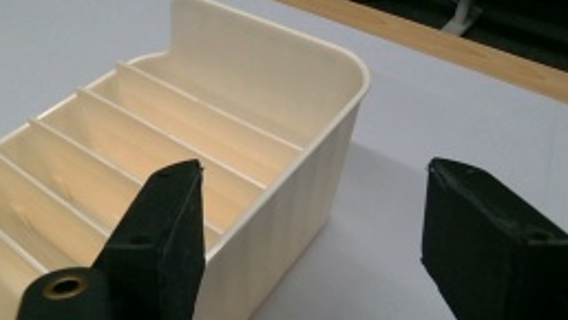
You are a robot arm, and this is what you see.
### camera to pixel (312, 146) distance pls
Approx. 169 millimetres

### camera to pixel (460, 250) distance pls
Approx. 85 millimetres

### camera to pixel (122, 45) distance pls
Approx. 376 millimetres

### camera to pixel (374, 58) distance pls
Approx. 378 millimetres

